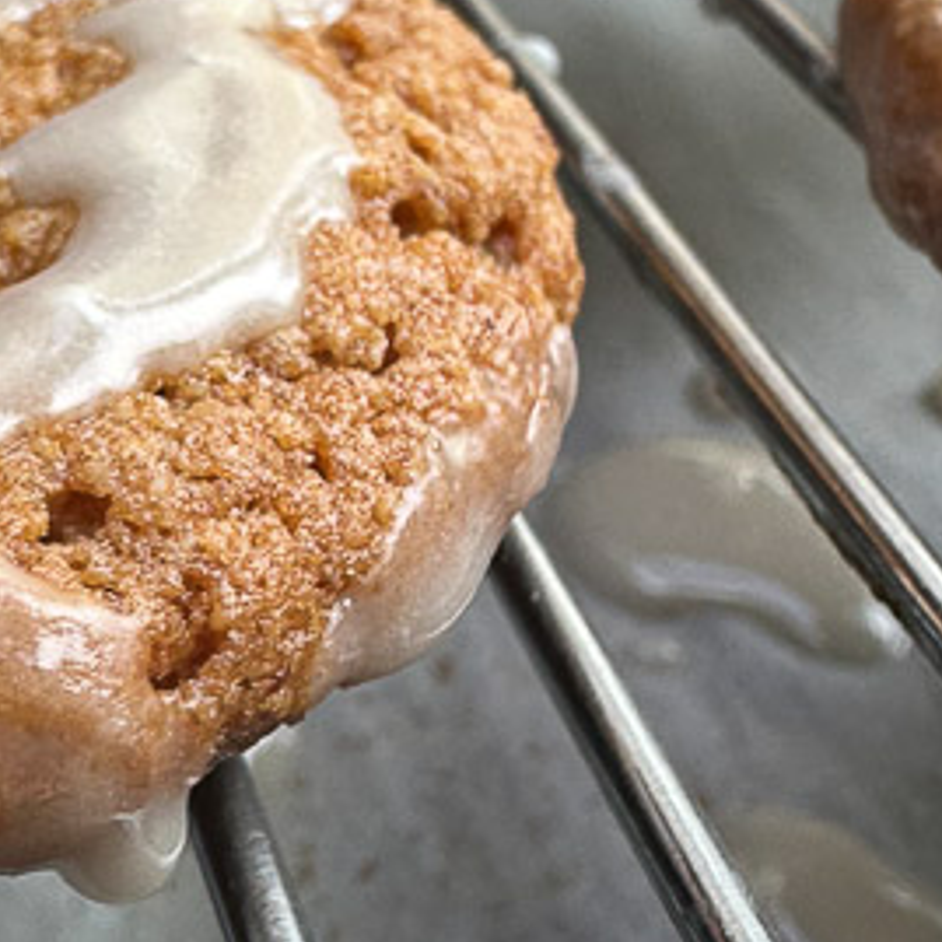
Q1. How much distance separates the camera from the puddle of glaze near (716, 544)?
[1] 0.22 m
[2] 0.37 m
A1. [1]

